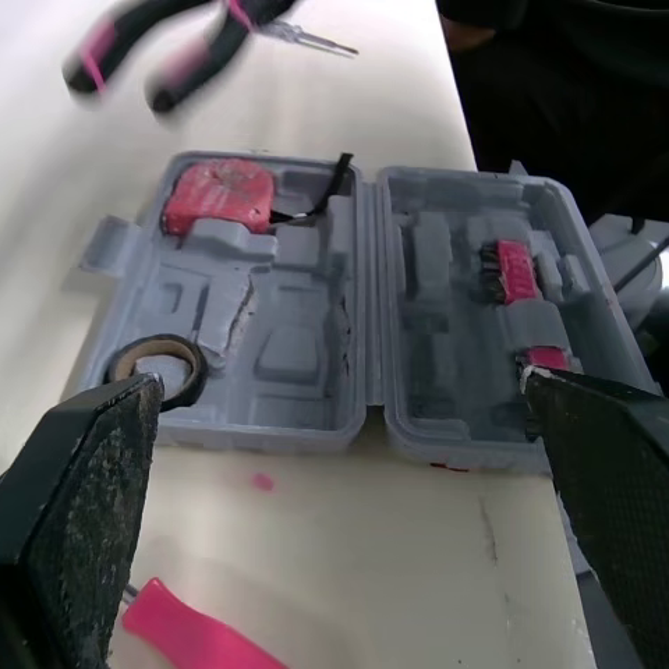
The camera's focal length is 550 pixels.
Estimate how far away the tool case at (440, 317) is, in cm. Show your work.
Actual size ~ 24.6 cm
Opposite edges: (115, 292), (632, 333)
Apparent size = sqrt((632 - 115)**2 + (333 - 292)**2) = 519 px
Distance = focal length * actual size / apparent size = 550 * 24.6 / 519 = 26.1 cm
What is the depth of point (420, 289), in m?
0.280
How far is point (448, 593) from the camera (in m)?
0.195
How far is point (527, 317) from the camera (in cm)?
26.1
